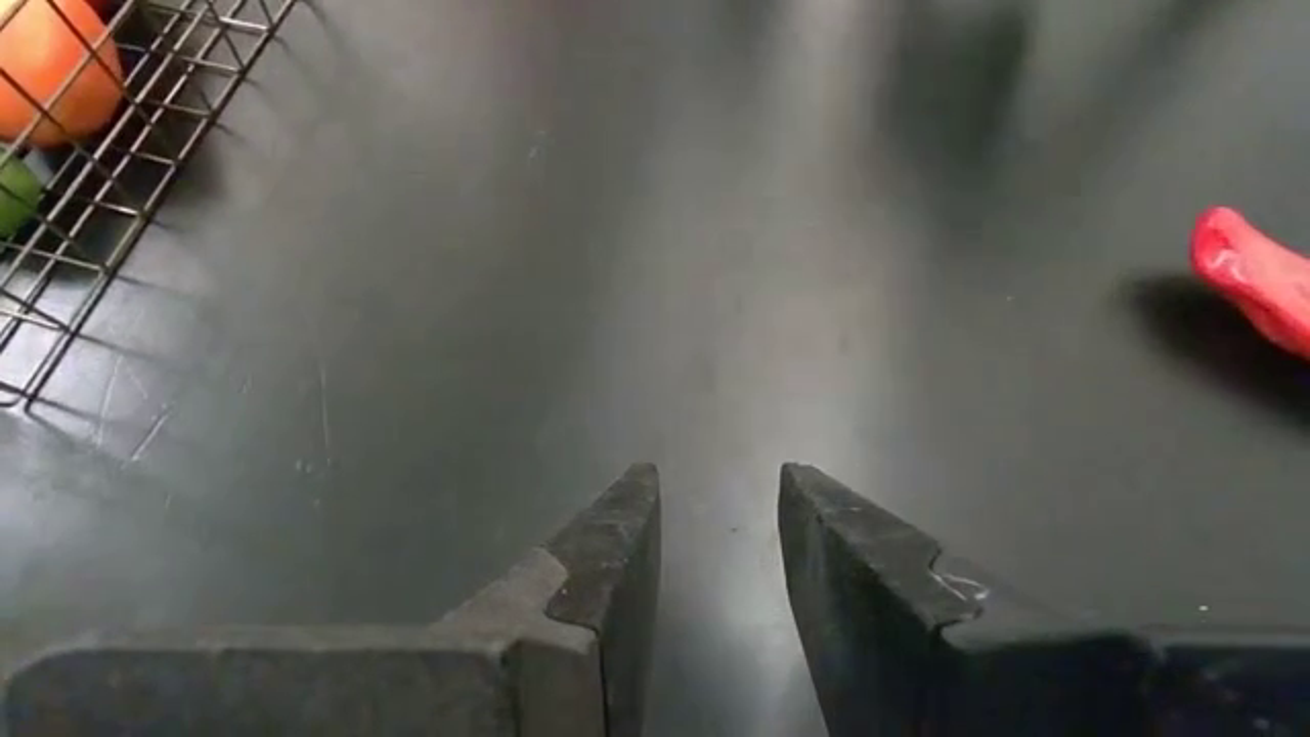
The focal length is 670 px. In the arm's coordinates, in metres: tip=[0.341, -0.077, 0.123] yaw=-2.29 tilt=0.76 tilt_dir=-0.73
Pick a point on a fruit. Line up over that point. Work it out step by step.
Fruit: at (44, 52)
Going straight down, the gripper lands at: (689, 579)
Error right in the picture ≈ -0.253 m
Error up in the picture ≈ 0.195 m
Picture right, in the arm's axes = (cos(yaw), sin(yaw)) = (cos(-2.29), sin(-2.29)) = (-0.659, -0.752)
Picture up, in the arm's axes = (-sin(yaw), cos(yaw)) = (0.752, -0.659)
Move = error right × picture right + error up × picture up = -0.253 × (-0.659, -0.752) + 0.195 × (0.752, -0.659) = (0.313, 0.062) m
New position = tip + move = (0.341, -0.077) + (0.313, 0.062) = (0.654, -0.015) m
Length of the move = √(0.313² + 0.062²) = 0.319 m
Lined up to begin with (within 0.02 m)? 0.319 ≥ 0.02, so no
